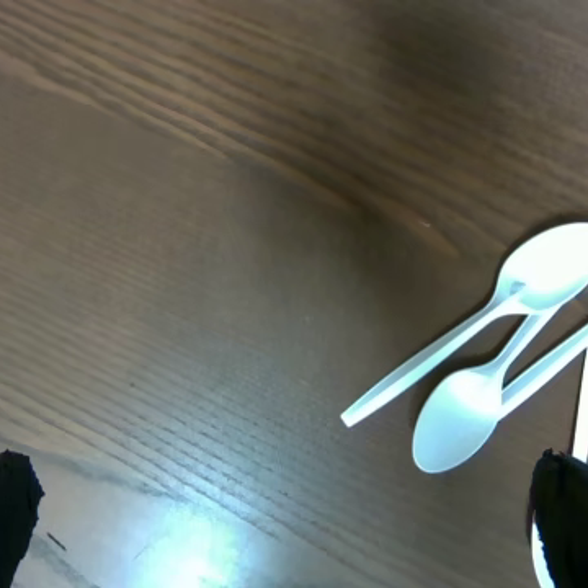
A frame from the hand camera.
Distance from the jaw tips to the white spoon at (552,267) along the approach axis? 7.7 inches
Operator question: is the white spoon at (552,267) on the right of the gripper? Yes
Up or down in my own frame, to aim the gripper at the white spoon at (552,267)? Down
